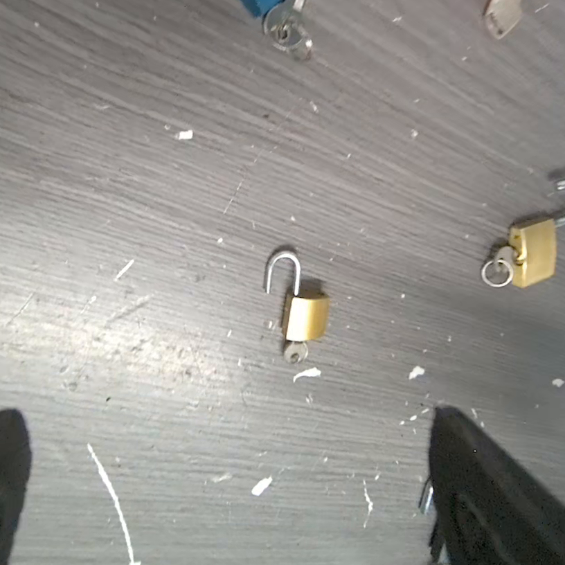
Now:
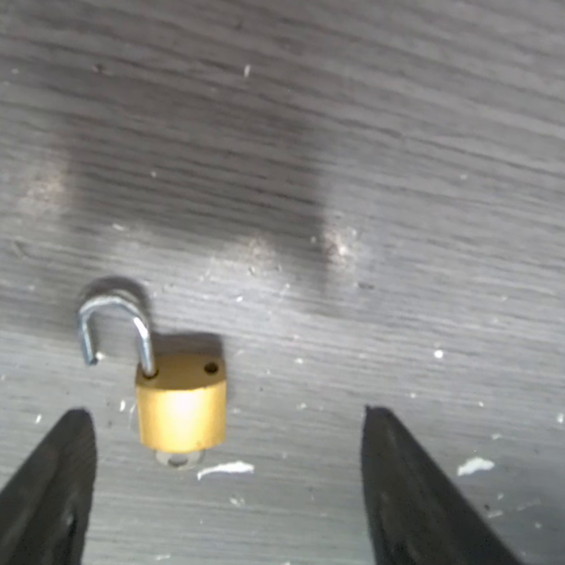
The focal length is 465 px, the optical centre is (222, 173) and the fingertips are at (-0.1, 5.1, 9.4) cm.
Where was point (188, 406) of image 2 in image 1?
[308, 310]
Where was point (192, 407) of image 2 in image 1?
[309, 310]
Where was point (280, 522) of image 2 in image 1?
[326, 419]
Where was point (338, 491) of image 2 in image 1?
[357, 391]
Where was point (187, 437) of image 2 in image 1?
[305, 330]
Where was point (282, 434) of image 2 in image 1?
[336, 347]
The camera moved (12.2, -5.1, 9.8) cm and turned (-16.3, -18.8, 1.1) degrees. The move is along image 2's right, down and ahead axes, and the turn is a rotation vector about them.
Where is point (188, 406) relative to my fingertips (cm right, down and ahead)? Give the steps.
In image 1: (308, 310)
Lens distortion: small
With the camera's turn undone = (308, 310) rotated by (16.3, 18.8, -1.1) degrees = (477, 178)
Parallax in x = 477 - 188 = 289 px
Pixels from centre = 477 - 222 = 255 px
Depth = (focal length * move right - pixels from centre * move ahead) / parallax = (465 * 12.2 - 255 * 9.8) / 289 = (5673 - 2499) / 289 = 3174 / 289 = 11.0 cm
Right of the camera: about -0.8 cm
Down from the camera: about 5.2 cm
Offset = (right, down, depth) - fingertips = (-0.8, 5.2, 11.0) - (-0.1, 5.1, 9.4) = (-0.7, 0.1, 1.6) cm
Between the fingers? maybe
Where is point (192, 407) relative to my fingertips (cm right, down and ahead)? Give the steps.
In image 1: (309, 310)
Lens distortion: small
With the camera's turn undone = (309, 310) rotated by (16.3, 18.8, -1.1) degrees = (478, 178)
Parallax in x = 478 - 192 = 286 px
Pixels from centre = 478 - 222 = 256 px
Depth = (focal length * move right - pixels from centre * move ahead) / parallax = (465 * 12.2 - 256 * 9.8) / 286 = (5673 - 2508.8) / 286 = 3164.2 / 286 = 11.1 cm
Right of the camera: about -0.7 cm
Down from the camera: about 5.2 cm
Offset = (right, down, depth) - fingertips = (-0.7, 5.2, 11.1) - (-0.1, 5.1, 9.4) = (-0.6, 0.1, 1.7) cm
Between the fingers? maybe
